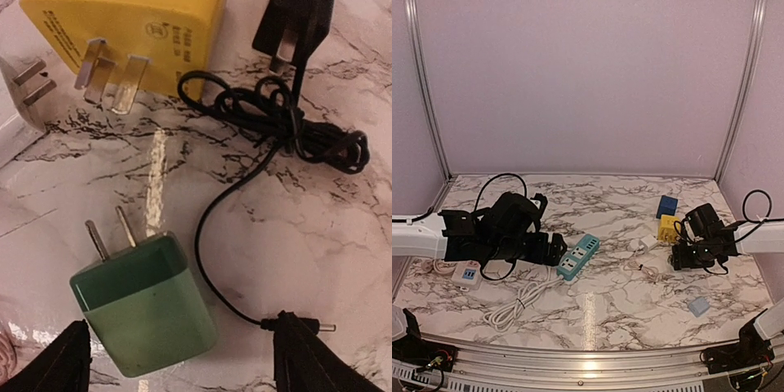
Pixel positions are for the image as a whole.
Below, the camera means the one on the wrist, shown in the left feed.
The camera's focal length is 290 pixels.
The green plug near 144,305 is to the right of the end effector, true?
No.
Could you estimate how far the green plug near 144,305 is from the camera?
I'd estimate 9 cm.
